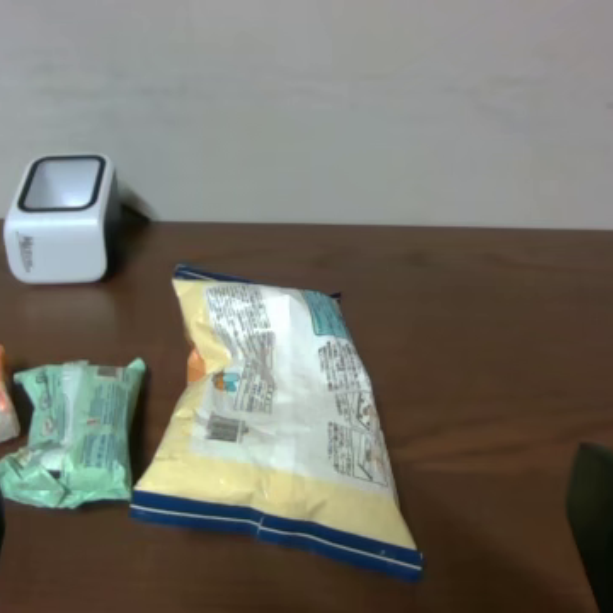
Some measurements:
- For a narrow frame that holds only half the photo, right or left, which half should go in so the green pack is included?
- left
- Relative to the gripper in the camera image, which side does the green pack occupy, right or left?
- left
